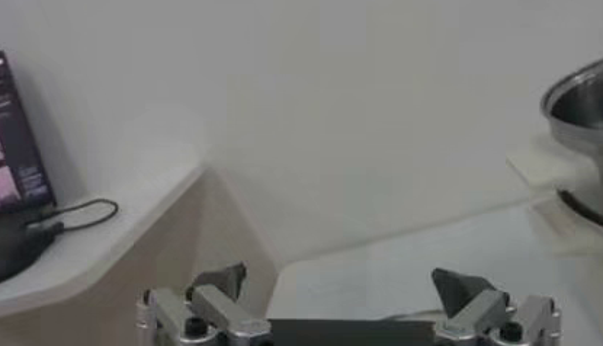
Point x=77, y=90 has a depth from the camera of 30.4 inches.
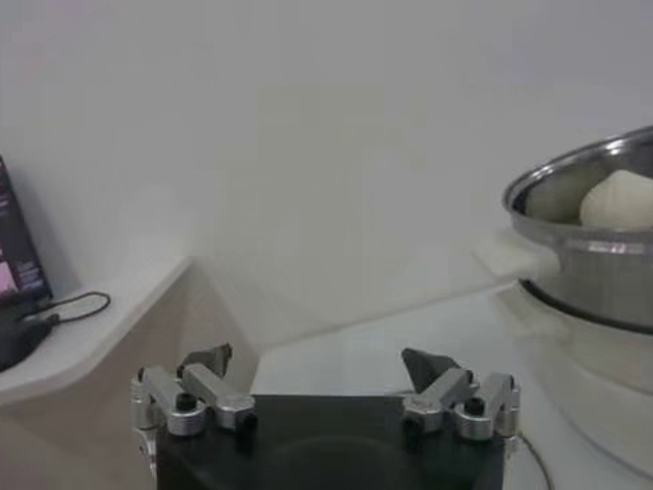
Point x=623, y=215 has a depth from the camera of 17.0 inches.
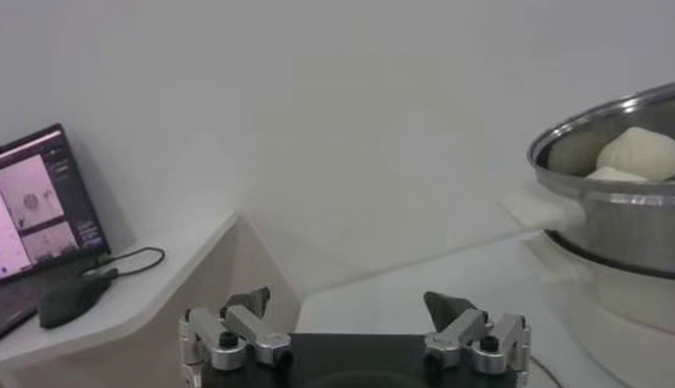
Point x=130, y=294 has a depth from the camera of 19.0 inches.
